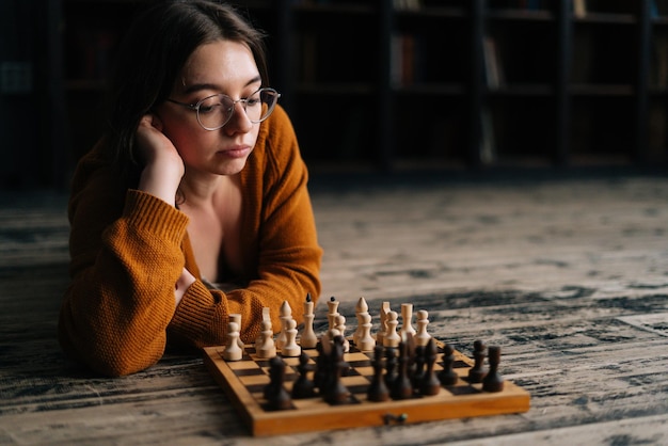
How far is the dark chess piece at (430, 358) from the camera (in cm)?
118.1
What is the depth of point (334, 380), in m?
1.15
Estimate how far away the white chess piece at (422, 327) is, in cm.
139.0
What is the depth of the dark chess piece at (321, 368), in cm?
118.2
